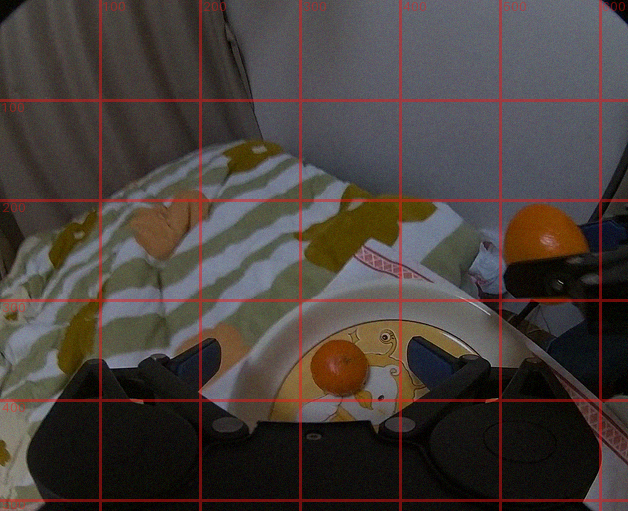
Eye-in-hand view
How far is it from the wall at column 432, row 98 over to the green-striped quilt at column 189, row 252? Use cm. That's roughly 62.8cm.
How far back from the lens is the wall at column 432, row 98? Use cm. Depth: 52.0cm.
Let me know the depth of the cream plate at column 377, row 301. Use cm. Roughly 20.9cm.
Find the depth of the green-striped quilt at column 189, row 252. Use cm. The green-striped quilt at column 189, row 252 sits about 59.5cm away.
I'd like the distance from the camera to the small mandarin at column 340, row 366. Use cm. Looks like 17.1cm.
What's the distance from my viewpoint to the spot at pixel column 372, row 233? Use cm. The spot at pixel column 372, row 233 sits about 42.2cm away.
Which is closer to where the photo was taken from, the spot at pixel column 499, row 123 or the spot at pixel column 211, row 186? The closer one is the spot at pixel column 499, row 123.
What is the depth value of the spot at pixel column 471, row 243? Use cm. Roughly 42.2cm.
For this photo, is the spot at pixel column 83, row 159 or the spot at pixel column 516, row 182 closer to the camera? Closer: the spot at pixel column 516, row 182
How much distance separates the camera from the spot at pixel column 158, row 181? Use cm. The spot at pixel column 158, row 181 sits about 84.2cm away.
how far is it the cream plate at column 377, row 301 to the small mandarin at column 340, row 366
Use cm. About 6.0cm.
